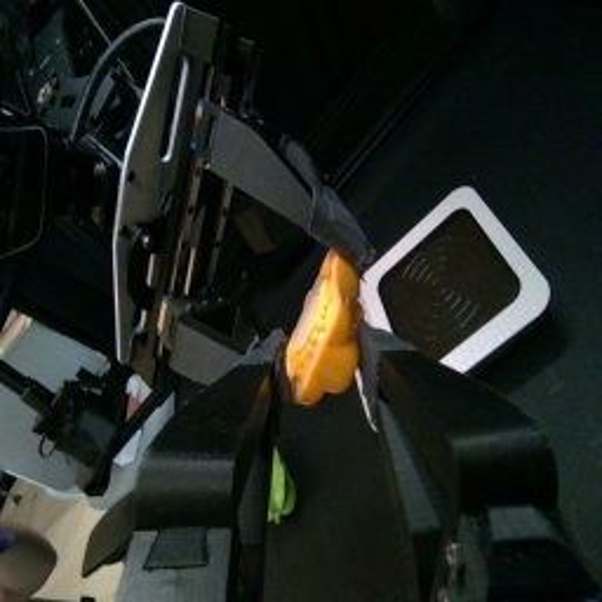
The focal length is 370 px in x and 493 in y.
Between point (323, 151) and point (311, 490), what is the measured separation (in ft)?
1.535

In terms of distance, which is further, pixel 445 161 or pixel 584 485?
pixel 445 161

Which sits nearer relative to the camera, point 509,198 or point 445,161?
point 509,198

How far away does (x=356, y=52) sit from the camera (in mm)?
679

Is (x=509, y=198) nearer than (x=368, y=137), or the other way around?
(x=509, y=198)

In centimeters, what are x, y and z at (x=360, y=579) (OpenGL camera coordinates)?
(5.0, -17.1, -30.1)

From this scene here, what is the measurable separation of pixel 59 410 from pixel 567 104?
891 millimetres

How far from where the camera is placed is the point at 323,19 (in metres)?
0.638

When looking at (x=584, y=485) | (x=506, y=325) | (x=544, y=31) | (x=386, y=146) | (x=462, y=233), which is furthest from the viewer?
(x=386, y=146)

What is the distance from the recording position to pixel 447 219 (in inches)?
15.17

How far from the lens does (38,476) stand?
1.527m

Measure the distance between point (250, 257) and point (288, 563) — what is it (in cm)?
38.3

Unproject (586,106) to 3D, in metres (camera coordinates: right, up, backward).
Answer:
(0.284, 0.145, -0.363)

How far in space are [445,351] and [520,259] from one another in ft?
0.278

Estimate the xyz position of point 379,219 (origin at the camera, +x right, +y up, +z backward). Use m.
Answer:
(0.109, 0.085, -0.508)

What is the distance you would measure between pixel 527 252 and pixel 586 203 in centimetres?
5.4

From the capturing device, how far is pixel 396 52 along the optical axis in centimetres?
67.4

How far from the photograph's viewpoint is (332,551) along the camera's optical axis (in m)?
0.331

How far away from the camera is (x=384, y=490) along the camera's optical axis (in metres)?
0.324

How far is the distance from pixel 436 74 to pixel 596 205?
1.118 feet

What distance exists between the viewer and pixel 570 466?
0.243 metres

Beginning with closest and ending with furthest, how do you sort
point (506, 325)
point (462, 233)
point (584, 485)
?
point (584, 485) < point (506, 325) < point (462, 233)

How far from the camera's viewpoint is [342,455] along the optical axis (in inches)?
14.66
